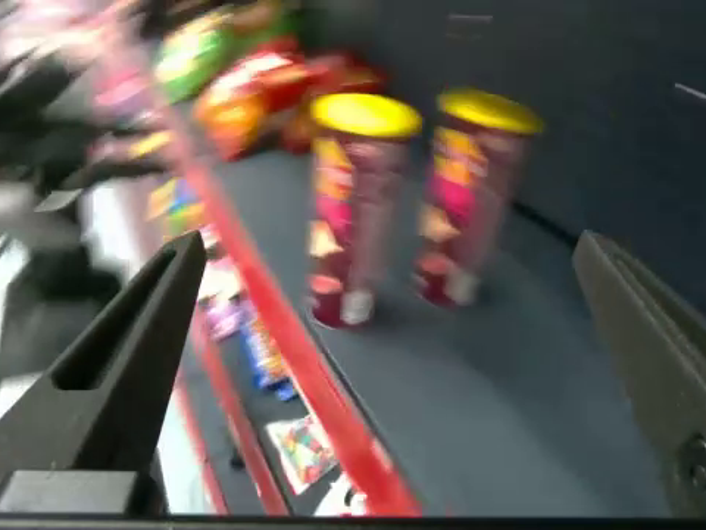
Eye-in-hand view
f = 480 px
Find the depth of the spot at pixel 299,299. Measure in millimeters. approximately 500 mm
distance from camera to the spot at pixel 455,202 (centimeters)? approximately 44.4 cm
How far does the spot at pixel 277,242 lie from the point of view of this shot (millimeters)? approximately 575 mm
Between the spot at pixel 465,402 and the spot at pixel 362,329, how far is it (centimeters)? approximately 12.2 cm
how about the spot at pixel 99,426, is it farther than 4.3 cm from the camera yep
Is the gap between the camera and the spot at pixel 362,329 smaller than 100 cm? yep
